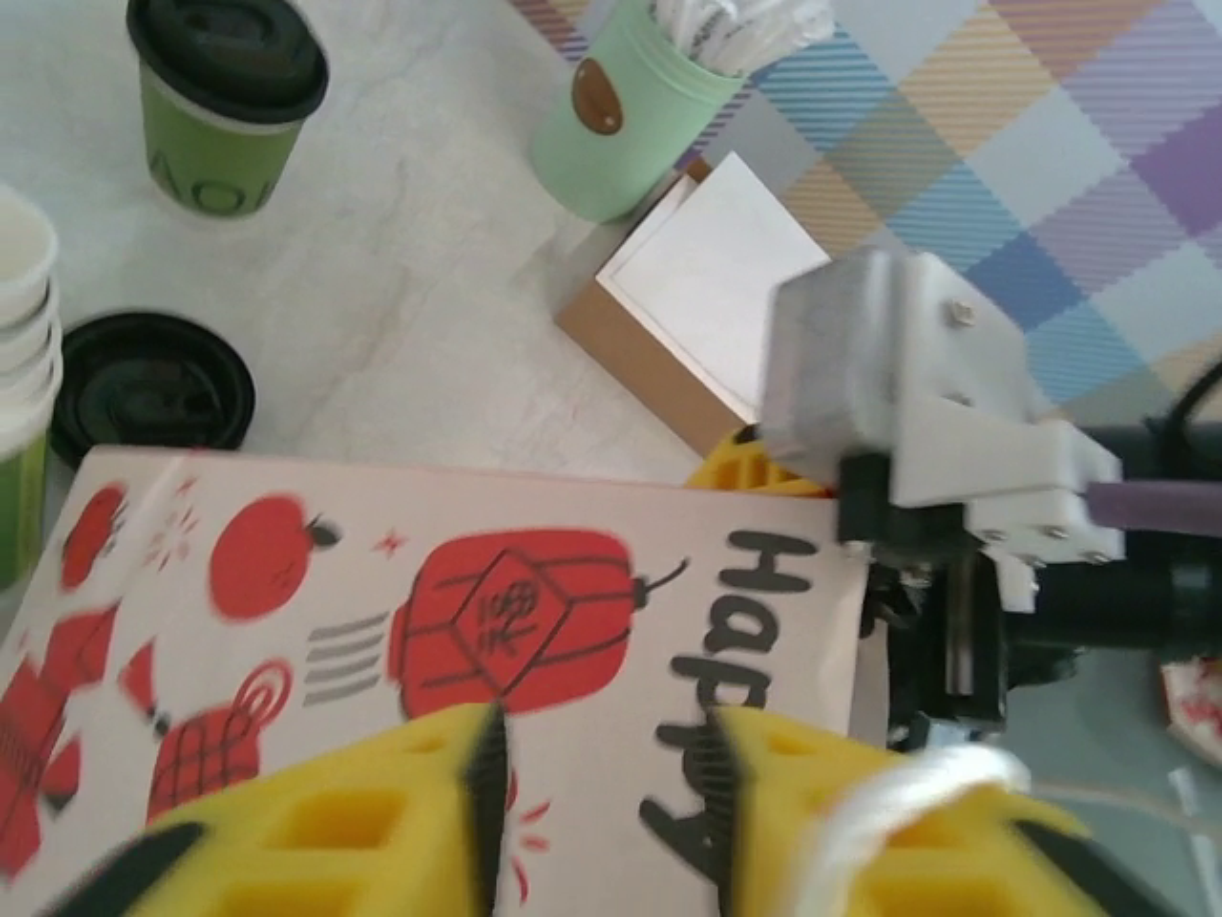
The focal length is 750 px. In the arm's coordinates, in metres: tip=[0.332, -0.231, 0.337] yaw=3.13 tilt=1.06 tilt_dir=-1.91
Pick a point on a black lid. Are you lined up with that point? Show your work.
Black lid: at (243, 58)
Where the gripper would land if lowered straight down: (257, 846)
Gap right in the image: about -0.091 m
Gap up in the image: about 0.323 m
Image right, in the arm's axes = (cos(yaw), sin(yaw)) = (cos(3.13), sin(3.13)) = (-1.000, 0.012)
Image up, in the arm's axes = (-sin(yaw), cos(yaw)) = (-0.012, -1.000)
Move = gap right * image right + gap up * image up = -0.091 * (-1.000, 0.012) + 0.323 * (-0.012, -1.000) = (0.087, -0.324) m
Target = tip + move = (0.332, -0.231) + (0.087, -0.324) = (0.419, -0.555) m
Distance to move = sqrt(0.087^2 + (-0.324)^2) = 0.335 m
Lined up (within 0.02 m)? 0.335 >= 0.02, so no
